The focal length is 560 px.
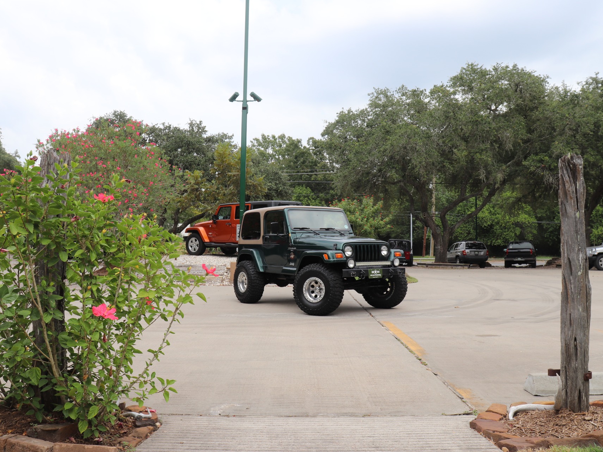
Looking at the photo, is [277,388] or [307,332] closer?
[277,388]

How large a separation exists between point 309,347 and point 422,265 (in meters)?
27.1

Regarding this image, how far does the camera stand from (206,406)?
4.51m

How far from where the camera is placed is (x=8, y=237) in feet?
10.8

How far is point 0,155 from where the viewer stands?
45.8 metres

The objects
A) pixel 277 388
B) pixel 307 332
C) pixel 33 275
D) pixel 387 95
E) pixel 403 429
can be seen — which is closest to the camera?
pixel 33 275

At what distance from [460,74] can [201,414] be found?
97.2ft

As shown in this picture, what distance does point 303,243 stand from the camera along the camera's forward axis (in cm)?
1107

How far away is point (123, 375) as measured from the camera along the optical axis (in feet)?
11.8

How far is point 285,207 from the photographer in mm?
11908

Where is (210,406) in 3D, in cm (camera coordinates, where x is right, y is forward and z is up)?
(-74, 450, -146)

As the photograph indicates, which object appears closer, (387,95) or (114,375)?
(114,375)

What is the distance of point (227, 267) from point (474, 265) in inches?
870

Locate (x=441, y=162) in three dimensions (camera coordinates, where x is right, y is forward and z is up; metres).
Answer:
(7.69, 30.51, 3.48)

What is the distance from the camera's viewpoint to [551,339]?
25.4ft

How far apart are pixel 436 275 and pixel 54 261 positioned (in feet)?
69.1

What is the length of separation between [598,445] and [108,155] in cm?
1782

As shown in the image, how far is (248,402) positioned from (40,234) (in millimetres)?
2223

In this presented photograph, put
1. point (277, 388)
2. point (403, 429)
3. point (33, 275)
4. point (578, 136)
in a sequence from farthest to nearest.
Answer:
point (578, 136) > point (277, 388) > point (403, 429) > point (33, 275)

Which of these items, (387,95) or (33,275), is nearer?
(33,275)

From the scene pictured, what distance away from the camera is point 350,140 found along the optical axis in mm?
43292

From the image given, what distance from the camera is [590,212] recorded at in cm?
3232

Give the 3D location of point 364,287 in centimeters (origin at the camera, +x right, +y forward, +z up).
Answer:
(127, 1127, -125)
